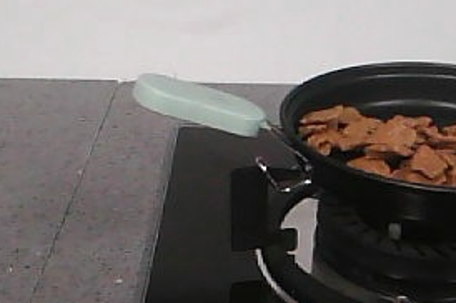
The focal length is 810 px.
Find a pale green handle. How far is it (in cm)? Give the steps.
Position in the image: (200, 104)
Edges: (134, 86), (267, 122)
Size in pixels = √((267 - 134)² + (122 - 86)²) = 138 px
True size ≈ 6.6 cm
Distance from the camera = focal length × true size / size in pixels = 810 × 6.6 / 138 = 38.7 cm
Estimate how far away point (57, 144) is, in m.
0.605
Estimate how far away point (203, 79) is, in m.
0.719
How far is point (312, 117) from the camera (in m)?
0.451
